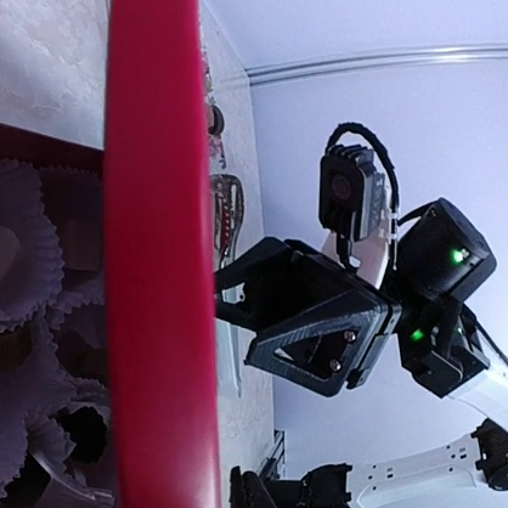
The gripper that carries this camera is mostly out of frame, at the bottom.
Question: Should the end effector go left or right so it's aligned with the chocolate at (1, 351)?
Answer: left

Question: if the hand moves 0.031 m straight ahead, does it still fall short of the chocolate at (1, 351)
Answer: yes

